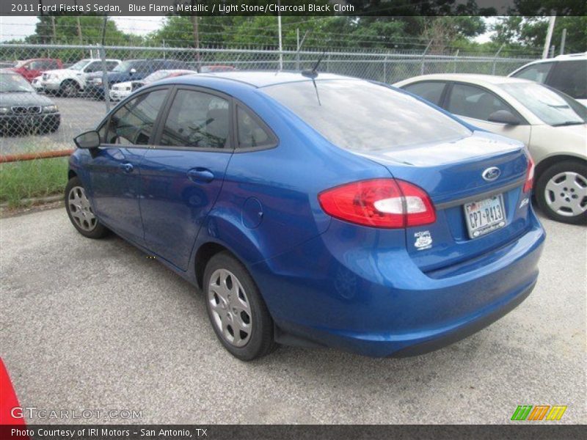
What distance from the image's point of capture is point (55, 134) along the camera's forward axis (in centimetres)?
674

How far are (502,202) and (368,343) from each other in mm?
1057

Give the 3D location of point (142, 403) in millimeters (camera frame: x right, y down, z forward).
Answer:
(-778, 948, 2385)

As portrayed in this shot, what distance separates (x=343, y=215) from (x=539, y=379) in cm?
153

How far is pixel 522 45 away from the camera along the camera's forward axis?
130ft

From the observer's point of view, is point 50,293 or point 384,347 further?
point 50,293

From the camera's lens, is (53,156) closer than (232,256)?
No

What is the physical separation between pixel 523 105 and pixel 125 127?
4324 mm

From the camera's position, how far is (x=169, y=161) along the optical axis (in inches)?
118

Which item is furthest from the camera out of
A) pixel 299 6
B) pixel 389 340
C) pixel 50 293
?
pixel 299 6

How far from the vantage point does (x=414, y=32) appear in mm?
36062

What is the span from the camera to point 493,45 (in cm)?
4559

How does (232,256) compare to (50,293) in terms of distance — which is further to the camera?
(50,293)

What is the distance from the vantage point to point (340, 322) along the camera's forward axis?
2.12 m

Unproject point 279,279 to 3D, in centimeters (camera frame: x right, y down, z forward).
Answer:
(-7, 30, 228)

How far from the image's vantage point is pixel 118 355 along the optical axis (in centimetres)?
279

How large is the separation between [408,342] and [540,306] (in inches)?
70.1

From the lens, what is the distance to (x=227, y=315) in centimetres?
273

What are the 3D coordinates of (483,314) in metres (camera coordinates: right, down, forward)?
(0.94, 0.46, 2.28)

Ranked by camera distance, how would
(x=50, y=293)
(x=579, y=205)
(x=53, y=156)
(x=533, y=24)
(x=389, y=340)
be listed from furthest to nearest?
1. (x=533, y=24)
2. (x=53, y=156)
3. (x=579, y=205)
4. (x=50, y=293)
5. (x=389, y=340)

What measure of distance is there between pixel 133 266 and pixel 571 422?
332 centimetres

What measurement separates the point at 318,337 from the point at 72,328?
1.80 m

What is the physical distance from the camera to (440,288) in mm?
2051
